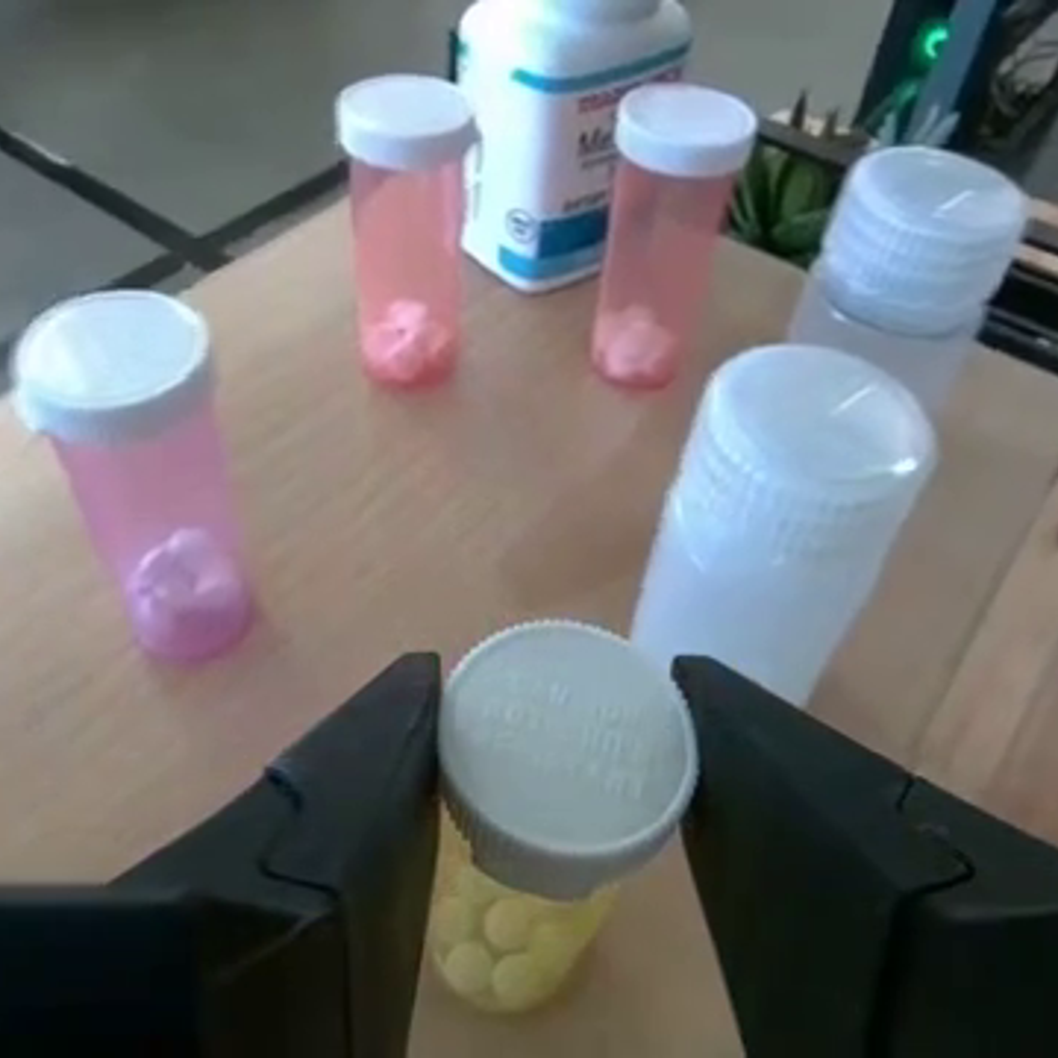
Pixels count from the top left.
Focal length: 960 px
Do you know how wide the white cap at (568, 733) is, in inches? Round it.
Around 1 inch across.
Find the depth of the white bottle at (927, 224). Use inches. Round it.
The depth is 7 inches.
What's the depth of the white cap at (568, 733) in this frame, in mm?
The depth is 97 millimetres.
